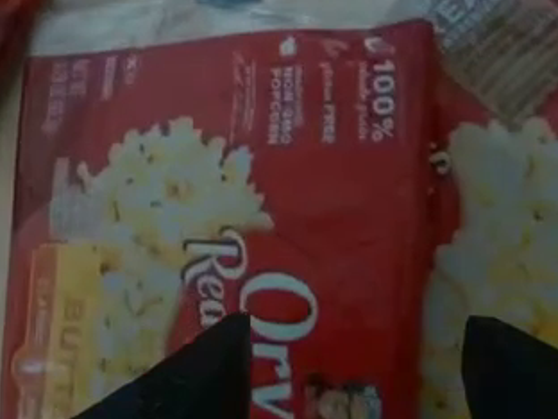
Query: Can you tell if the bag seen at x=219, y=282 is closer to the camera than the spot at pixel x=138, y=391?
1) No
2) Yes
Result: 1)
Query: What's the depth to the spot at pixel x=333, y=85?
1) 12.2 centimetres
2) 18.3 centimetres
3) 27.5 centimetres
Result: 1)
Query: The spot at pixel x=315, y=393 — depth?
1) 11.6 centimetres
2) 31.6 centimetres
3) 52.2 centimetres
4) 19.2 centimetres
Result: 1)
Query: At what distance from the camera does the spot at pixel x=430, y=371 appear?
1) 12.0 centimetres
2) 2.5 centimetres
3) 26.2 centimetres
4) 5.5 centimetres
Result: 1)
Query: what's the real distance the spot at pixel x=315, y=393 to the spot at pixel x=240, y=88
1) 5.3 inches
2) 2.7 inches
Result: 2)
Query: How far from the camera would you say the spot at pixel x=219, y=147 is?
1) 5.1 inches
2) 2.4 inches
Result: 1)
